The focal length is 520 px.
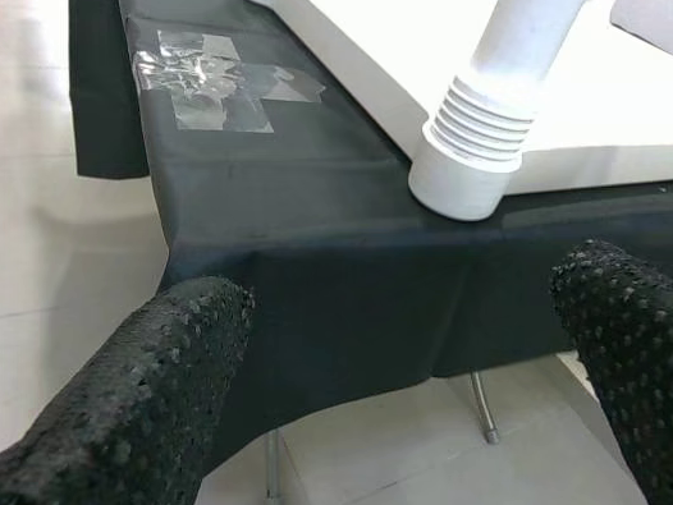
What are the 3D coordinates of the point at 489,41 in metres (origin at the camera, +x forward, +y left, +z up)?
(0.246, -0.074, 0.102)

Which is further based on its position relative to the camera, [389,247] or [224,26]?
[224,26]

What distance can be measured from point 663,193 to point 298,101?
0.281 m

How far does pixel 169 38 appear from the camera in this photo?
40.0cm

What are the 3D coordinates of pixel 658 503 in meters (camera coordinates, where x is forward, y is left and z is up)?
(0.068, -0.043, -0.034)

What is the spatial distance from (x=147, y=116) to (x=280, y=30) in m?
0.228

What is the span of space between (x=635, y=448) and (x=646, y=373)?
0.037 ft

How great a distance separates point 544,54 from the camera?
23.9cm

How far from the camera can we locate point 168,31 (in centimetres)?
41.2

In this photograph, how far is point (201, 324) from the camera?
0.082 m

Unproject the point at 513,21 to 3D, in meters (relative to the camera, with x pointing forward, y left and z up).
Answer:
(0.233, -0.081, 0.107)

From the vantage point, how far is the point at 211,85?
35.6 cm

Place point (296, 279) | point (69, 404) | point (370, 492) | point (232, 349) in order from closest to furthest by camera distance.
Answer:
point (69, 404) → point (232, 349) → point (296, 279) → point (370, 492)

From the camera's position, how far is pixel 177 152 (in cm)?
28.0

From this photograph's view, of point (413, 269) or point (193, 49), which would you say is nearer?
point (413, 269)

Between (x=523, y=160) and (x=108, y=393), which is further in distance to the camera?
(x=523, y=160)

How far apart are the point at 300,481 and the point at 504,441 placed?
0.419 metres

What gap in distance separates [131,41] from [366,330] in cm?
27.4

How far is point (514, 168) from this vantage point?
0.274 m

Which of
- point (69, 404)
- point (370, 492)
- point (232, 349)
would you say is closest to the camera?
point (69, 404)

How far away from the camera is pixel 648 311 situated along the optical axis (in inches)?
2.85

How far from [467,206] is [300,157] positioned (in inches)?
3.99

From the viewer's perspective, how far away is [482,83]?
0.824 feet
